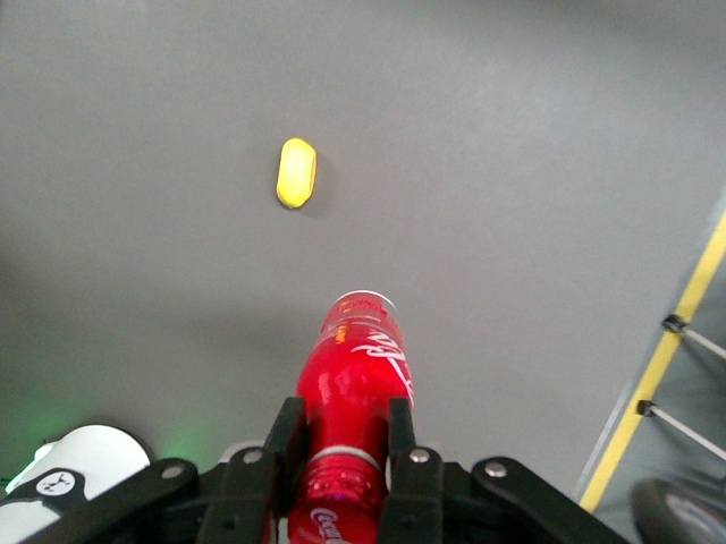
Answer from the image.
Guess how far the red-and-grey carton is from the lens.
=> This photo doesn't show any red-and-grey carton.
